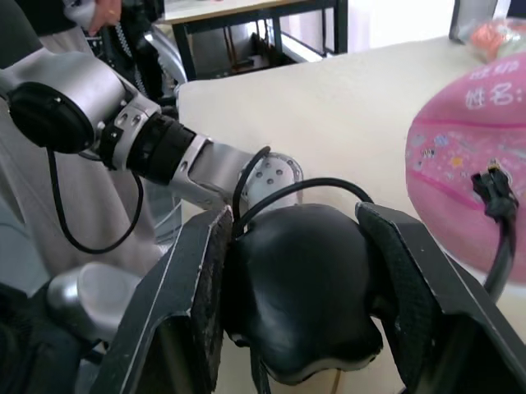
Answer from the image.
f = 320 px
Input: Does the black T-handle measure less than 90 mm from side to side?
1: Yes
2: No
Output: 1
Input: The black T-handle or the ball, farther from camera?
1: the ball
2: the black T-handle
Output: 1
